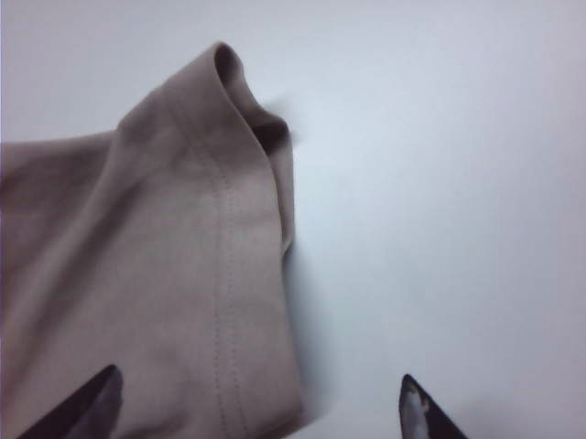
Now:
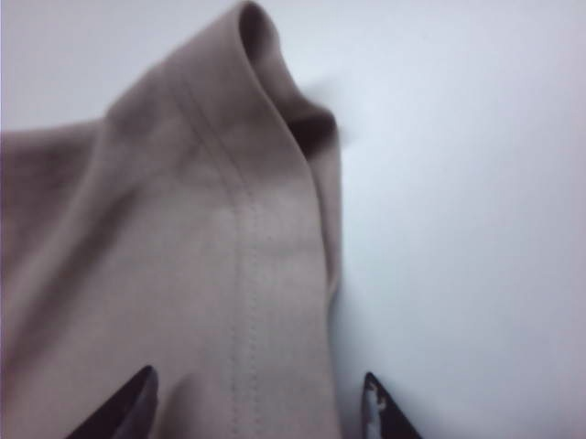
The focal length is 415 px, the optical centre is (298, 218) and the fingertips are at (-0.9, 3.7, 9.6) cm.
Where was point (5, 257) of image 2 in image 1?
[35, 241]
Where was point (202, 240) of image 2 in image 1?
[191, 217]
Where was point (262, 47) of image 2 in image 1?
[232, 74]
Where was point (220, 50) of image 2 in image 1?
[202, 77]
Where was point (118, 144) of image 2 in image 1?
[127, 148]
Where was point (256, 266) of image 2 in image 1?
[232, 233]
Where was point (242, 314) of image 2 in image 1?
[221, 266]
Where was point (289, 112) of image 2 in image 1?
[253, 121]
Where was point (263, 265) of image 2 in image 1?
[236, 232]
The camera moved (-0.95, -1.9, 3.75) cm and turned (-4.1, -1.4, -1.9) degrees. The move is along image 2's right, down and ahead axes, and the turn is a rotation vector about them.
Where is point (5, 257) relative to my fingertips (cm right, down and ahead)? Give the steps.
In image 1: (35, 241)
Lens distortion: small
Without the rotation = (35, 241) rotated by (4.1, 1.4, 1.9) degrees = (49, 203)
Parallax in y = 203 - 257 = -54 px
Pixels from centre = 203 - 218 = -15 px
Depth = (focal length * move down - pixels from centre * move ahead) / parallax = (415 * (-1.9) - (-15) * 3.75) / (-54) = (-788.5 - (-56.25)) / (-54) = -732.25 / (-54) = 13.6 cm
Right of the camera = (x - centre x) * depth / focal length = (5 - 298) * 13.6 / 415 = -9.6 cm
Down from the camera = (y - centre y) * depth / focal length = (257 - 218) * 13.6 / 415 = 1.3 cm
Offset = (right, down, depth) - fingertips = (-9.6, 1.3, 13.6) - (-0.9, 3.7, 9.6) = (-8.7, -2.4, 4.0) cm
Between the fingers? no
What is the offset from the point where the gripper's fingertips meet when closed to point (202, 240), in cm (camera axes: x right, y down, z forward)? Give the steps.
In image 1: (191, 217)
Lens distortion: small
Without the rotation = (191, 217) rotated by (4.1, 1.4, 1.9) degrees = (202, 184)
Parallax in y = 184 - 240 = -56 px
Pixels from centre = 184 - 218 = -34 px
Depth = (focal length * move down - pixels from centre * move ahead) / parallax = (415 * (-1.9) - (-34) * 3.75) / (-56) = (-788.5 - (-127.5)) / (-56) = -661 / (-56) = 11.8 cm
Right of the camera = (x - centre x) * depth / focal length = (202 - 298) * 11.8 / 415 = -2.7 cm
Down from the camera = (y - centre y) * depth / focal length = (240 - 218) * 11.8 / 415 = 0.6 cm
Offset = (right, down, depth) - fingertips = (-2.7, 0.6, 11.8) - (-0.9, 3.7, 9.6) = (-1.8, -3.1, 2.2) cm
Between the fingers? no
